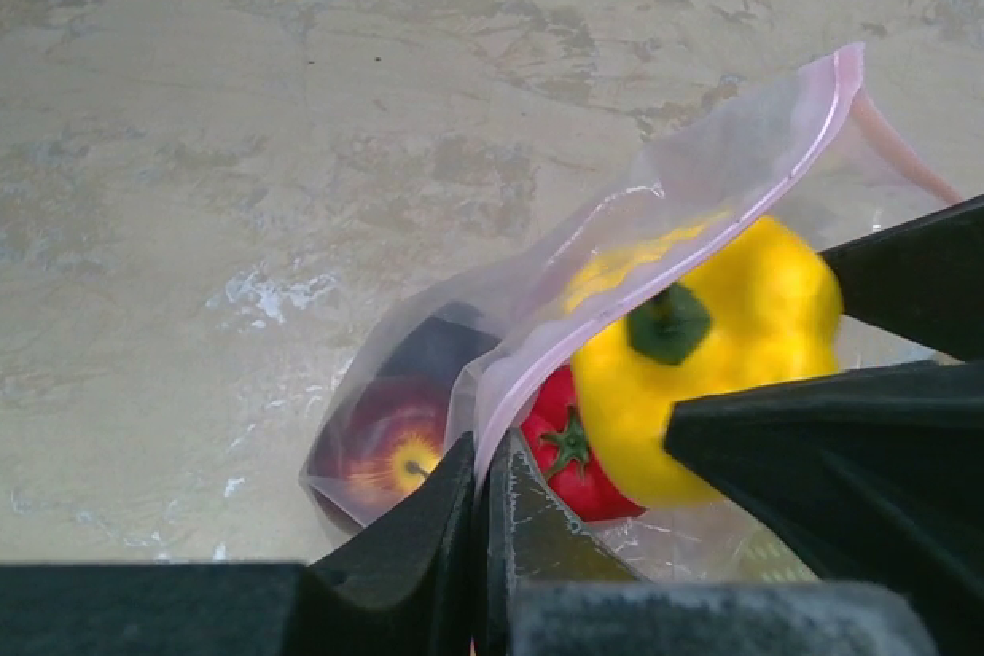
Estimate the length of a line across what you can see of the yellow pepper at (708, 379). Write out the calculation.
Physical span ~ 7.5 cm
Edge pixels: (599, 457), (837, 288)
Span in pixels = sqrt((837 - 599)**2 + (457 - 288)**2) = 292 px
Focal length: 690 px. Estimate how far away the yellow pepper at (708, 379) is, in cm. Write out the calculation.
Distance from the camera = focal length * physical span / span in pixels = 690 * 7.5 / 292 = 17.7 cm
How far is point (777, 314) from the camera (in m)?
0.17
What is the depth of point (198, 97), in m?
0.48
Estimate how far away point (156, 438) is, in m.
0.39
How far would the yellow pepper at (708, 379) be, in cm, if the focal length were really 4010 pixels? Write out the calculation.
Distance from the camera = focal length * physical span / span in pixels = 4010 * 7.5 / 292 = 103.0 cm
